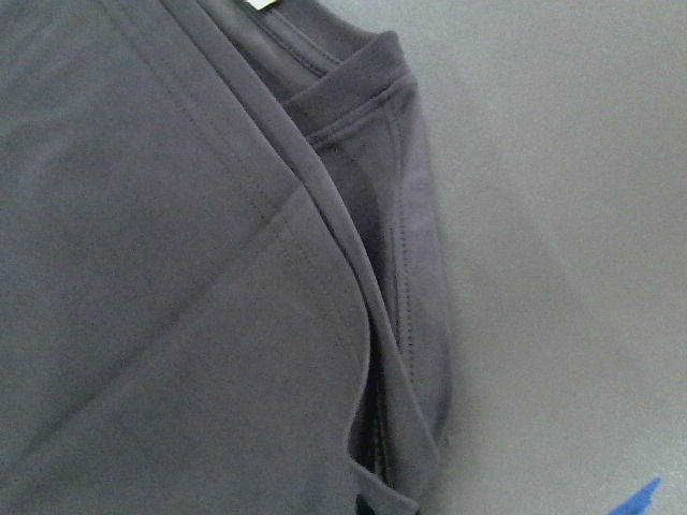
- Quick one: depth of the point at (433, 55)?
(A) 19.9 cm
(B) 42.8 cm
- A
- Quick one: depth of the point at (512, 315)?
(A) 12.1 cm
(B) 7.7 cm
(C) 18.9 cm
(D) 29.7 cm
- C
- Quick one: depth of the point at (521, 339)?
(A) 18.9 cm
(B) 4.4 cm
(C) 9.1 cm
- A
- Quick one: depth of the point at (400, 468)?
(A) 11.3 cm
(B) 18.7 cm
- B
